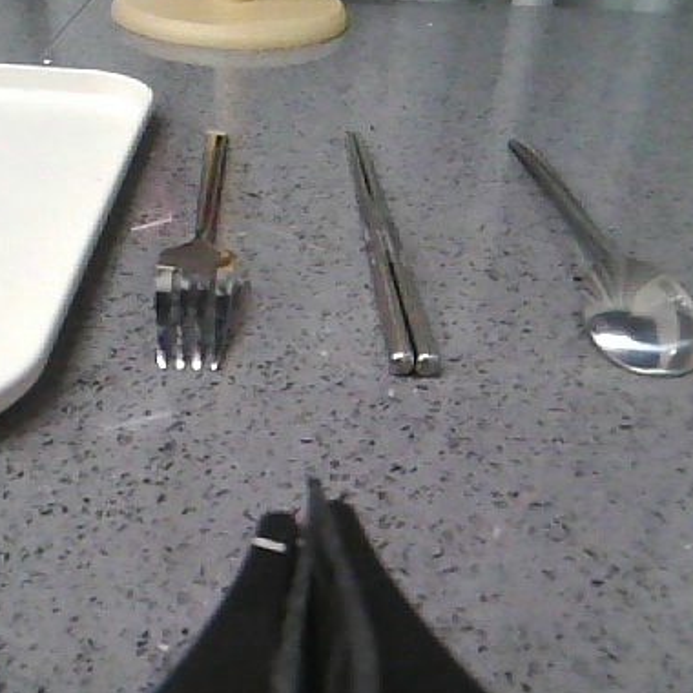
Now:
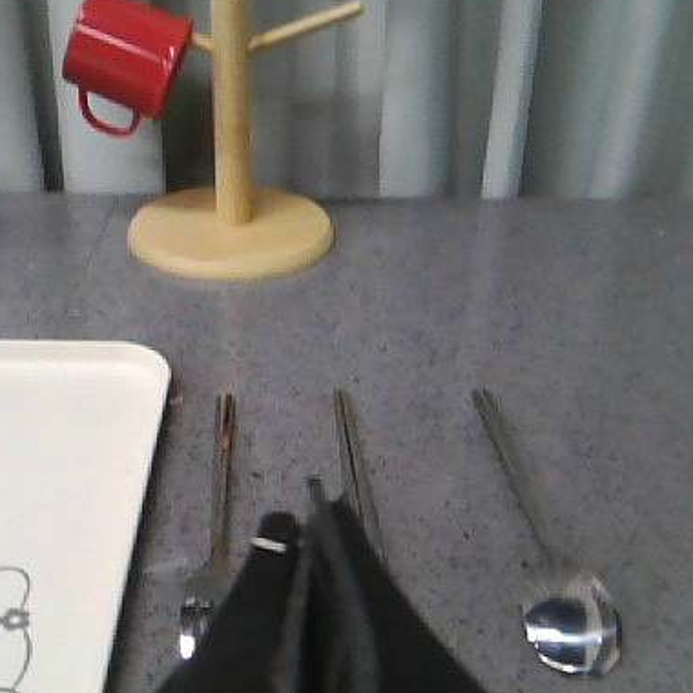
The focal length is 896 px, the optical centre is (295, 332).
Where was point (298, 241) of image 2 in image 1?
[307, 16]
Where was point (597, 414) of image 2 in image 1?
[656, 166]
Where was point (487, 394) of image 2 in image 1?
[528, 145]
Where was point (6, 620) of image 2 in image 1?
out of view
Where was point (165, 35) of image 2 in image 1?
out of view
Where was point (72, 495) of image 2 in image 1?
[28, 196]
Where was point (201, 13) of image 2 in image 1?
out of view
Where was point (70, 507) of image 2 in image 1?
[25, 206]
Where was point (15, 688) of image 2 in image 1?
out of view
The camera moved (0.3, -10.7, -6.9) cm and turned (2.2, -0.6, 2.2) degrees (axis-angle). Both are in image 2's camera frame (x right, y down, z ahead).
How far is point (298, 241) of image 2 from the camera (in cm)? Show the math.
Match in image 1: (307, 16)
Lens distortion: small
Corrected for the turn = (307, 16) rotated by (-2.2, 0.6, -2.2) degrees = (305, 54)
Parallax in y = 54 - 241 = -187 px
Pixels from centre = 54 - 332 = -278 px
Depth = (focal length × move down - pixels from centre × move ahead) / parallax = (896 × (-10.7) - (-278) × (-6.9)) / (-187) = (-9587.2 - 1918.2) / (-187) = -11505.4 / (-187) = 61.5 cm
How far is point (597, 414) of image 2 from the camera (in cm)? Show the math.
Match in image 1: (656, 166)
Lens distortion: small
Corrected for the turn = (656, 166) rotated by (-2.2, 0.6, -2.2) degrees = (659, 187)
Parallax in y = 187 - 414 = -227 px
Pixels from centre = 187 - 332 = -145 px
Depth = (focal length × move down - pixels from centre × move ahead) / parallax = (896 × (-10.7) - (-145) × (-6.9)) / (-227) = (-9587.2 - 1000.5) / (-227) = -10587.7 / (-227) = 46.6 cm
